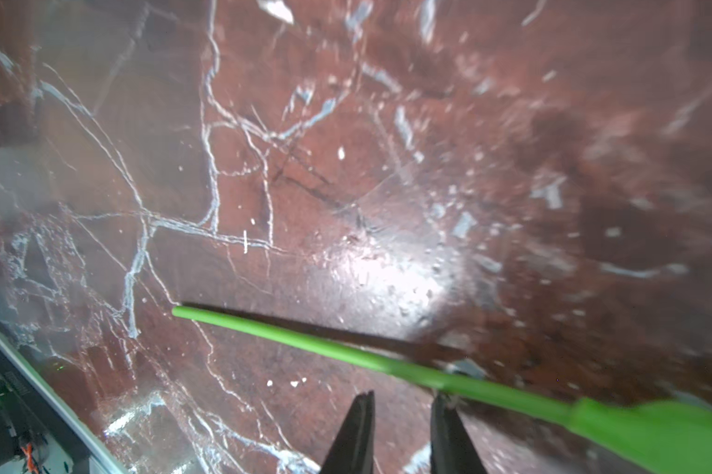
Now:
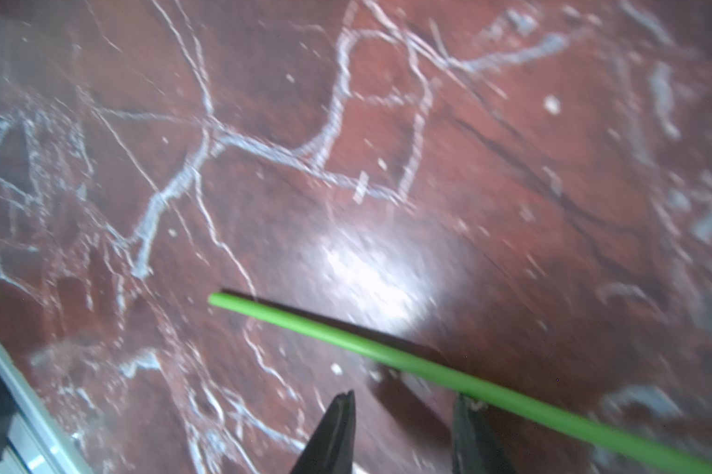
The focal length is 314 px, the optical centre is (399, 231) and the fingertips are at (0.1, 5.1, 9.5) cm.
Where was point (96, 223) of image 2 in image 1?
[98, 303]
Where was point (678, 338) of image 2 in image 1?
[469, 316]
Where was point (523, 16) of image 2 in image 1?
[306, 91]
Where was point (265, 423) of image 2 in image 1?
[239, 433]
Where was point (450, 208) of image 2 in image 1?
[302, 246]
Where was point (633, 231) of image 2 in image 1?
[418, 241]
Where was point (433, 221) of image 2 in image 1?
[294, 258]
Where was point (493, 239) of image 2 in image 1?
[335, 264]
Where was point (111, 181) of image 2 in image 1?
[98, 269]
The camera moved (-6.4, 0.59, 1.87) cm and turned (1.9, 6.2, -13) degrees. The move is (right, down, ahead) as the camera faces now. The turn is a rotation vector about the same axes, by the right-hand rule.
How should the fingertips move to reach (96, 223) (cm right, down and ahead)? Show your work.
Same point in image 1: (98, 303)
Lens distortion: small
Without the rotation = (98, 303) rotated by (-1.9, -6.2, 13) degrees = (12, 241)
Disparity in x = 12 - 96 = -84 px
Pixels from centre = 12 - 399 = -387 px
Depth = (focal length * move right - pixels from centre * move ahead) / disparity = (314 * (-6.4) - (-387) * 1.87) / (-84) = (-2009.6 - (-723.69)) / (-84) = -1285.91 / (-84) = 15.3 cm
Right of the camera = (x - centre x) * depth / focal length = (96 - 399) * 15.3 / 314 = -14.8 cm
Down from the camera = (y - centre y) * depth / focal length = (223 - 231) * 15.3 / 314 = -0.4 cm
Offset = (right, down, depth) - fingertips = (-14.8, -0.4, 15.3) - (0.1, 5.1, 9.5) = (-14.9, -5.5, 5.8) cm
Between the fingers? no
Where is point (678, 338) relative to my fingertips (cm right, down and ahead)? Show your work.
Same point in image 1: (469, 316)
Lens distortion: small
Without the rotation = (469, 316) rotated by (-1.9, -6.2, 13) degrees = (413, 336)
Disparity in x = 413 - 678 = -265 px
Pixels from centre = 413 - 399 = 14 px
Depth = (focal length * move right - pixels from centre * move ahead) / disparity = (314 * (-6.4) - 14 * 1.87) / (-265) = (-2009.6 - 26.18) / (-265) = -2035.78 / (-265) = 7.7 cm
Right of the camera ~ 6.9 cm
Down from the camera ~ 2.4 cm
Offset = (right, down, depth) - fingertips = (6.9, 2.4, 7.7) - (0.1, 5.1, 9.5) = (6.8, -2.7, -1.8) cm
Between the fingers? no
